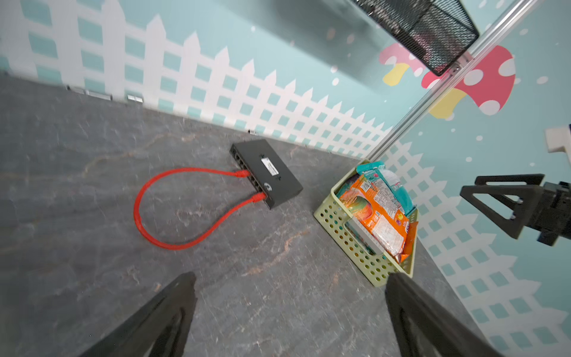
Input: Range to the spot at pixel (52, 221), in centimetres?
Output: 23.2 centimetres from the camera.
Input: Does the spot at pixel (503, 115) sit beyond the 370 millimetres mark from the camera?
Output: Yes
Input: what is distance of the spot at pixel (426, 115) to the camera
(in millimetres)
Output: Approximately 747 millimetres.
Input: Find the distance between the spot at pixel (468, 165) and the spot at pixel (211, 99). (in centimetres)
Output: 78.3 centimetres
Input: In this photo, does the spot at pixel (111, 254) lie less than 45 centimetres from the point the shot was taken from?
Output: Yes
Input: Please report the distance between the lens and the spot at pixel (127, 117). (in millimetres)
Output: Roughly 377 millimetres from the viewpoint.
